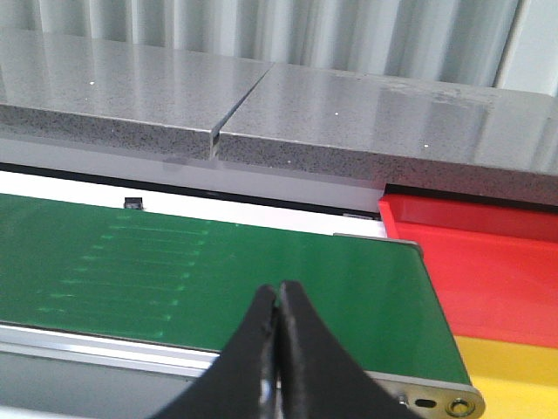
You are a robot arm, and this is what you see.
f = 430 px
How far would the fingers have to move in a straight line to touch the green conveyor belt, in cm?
21.5 centimetres in a straight line.
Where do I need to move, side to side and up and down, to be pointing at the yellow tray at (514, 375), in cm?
It needs 18.1 centimetres right and 17.5 centimetres down.
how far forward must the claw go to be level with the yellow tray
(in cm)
Still 17.0 centimetres.
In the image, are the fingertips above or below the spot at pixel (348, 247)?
In the image, the fingertips are below the spot at pixel (348, 247).
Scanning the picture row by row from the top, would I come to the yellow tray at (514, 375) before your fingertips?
No.
